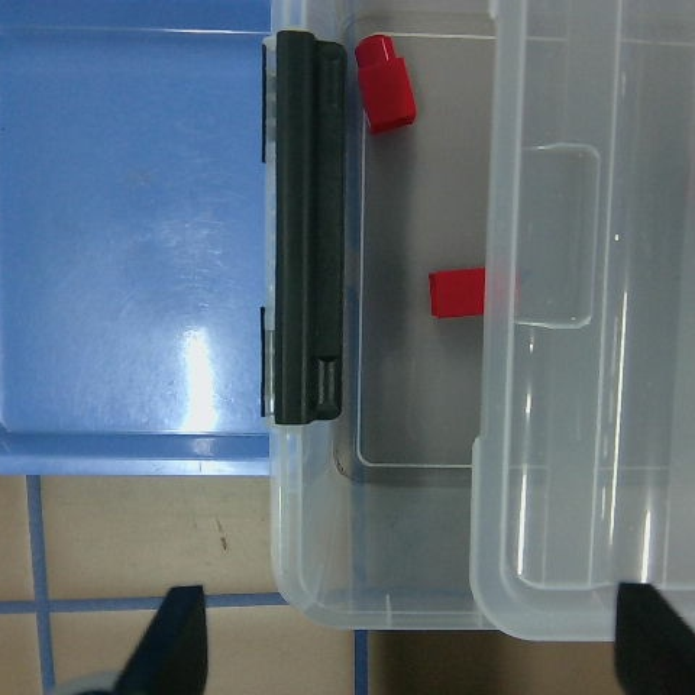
Question: is it lined up with the black latch within 2 inches or not
Answer: no

Question: What distance along the pointing axis separates the jaws from the black latch? Reply in plain English.
Answer: The fingertips would draw even with the black latch after a forward move of 6.3 inches.

Question: Say whether the box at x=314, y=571 is less than 10 inches from the pincer tips.
Answer: yes

Question: End effector frame, image vertical: up or down toward the red block? Reply in plain English.
Answer: To point right at the red block, the image-frame shift for the gripper is up.

Question: Looking down the gripper's axis, how far ahead of the tips is the red block? Reply in plain English.
Answer: In the gripper's forward direction, the gap from the tips to the red block measures 11.7 inches.

